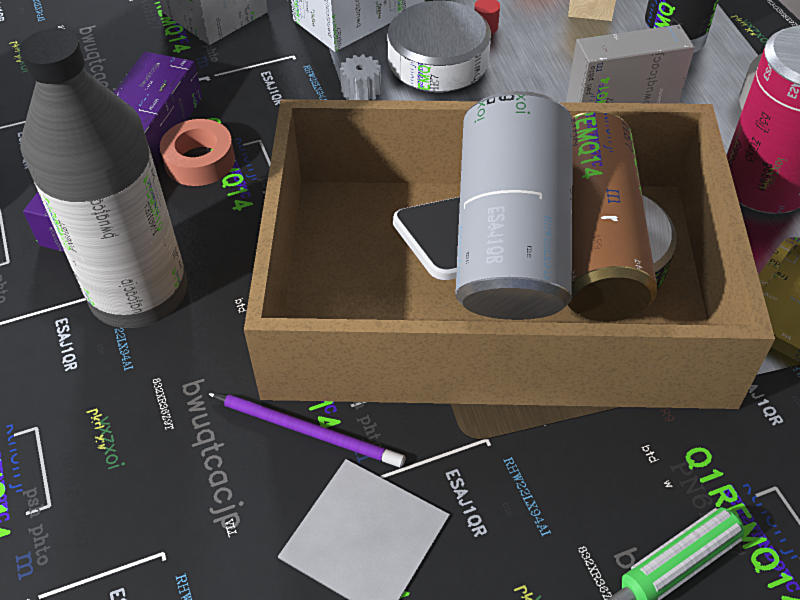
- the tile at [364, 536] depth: 21 in.
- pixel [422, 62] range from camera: 30 in.
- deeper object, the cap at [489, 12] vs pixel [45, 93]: The cap at [489, 12].
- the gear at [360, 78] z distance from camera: 30 in.
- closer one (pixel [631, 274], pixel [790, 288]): Pixel [631, 274].
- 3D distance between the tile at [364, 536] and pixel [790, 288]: 13 in.
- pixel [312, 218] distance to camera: 27 in.
